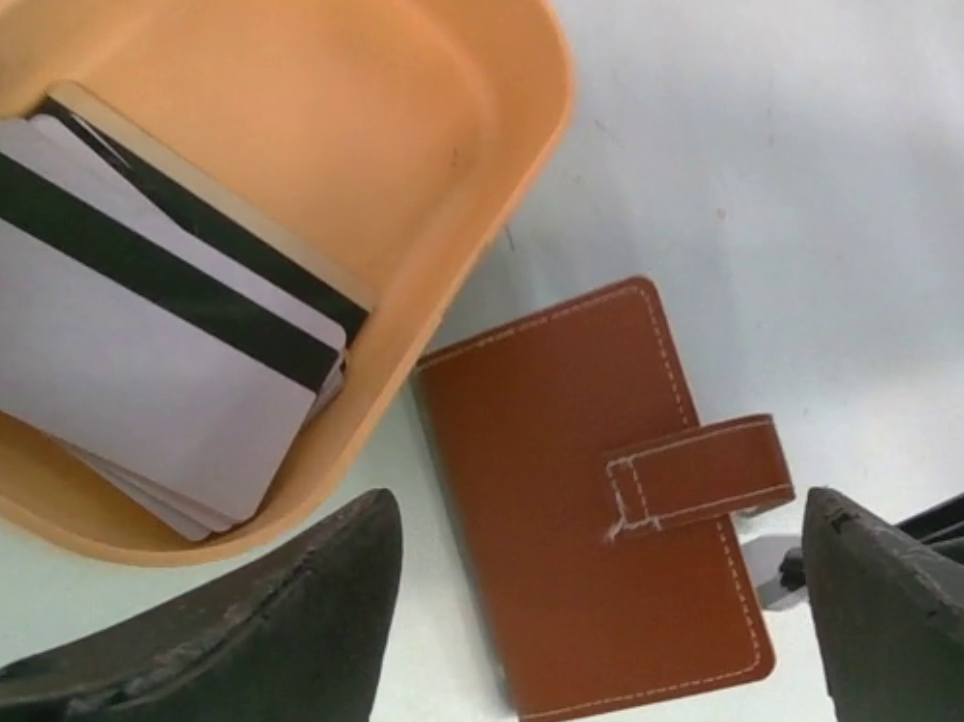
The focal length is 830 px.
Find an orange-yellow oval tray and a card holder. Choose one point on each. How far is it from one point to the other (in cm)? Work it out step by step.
Orange-yellow oval tray: pixel (424, 60), depth ≈ 25.3 cm
Card holder: pixel (597, 504), depth ≈ 21.0 cm
Difference in the image plane ≈ 14.2 cm
Depth difference = 25.3 − 21.0 = 4.3 cm
Straight-line distance = √(difference in the image plane² + depth difference²) = √(14.2² + 4.3²) = 14.8 cm
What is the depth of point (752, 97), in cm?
36.2
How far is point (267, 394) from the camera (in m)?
0.194
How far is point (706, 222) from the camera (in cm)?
32.5
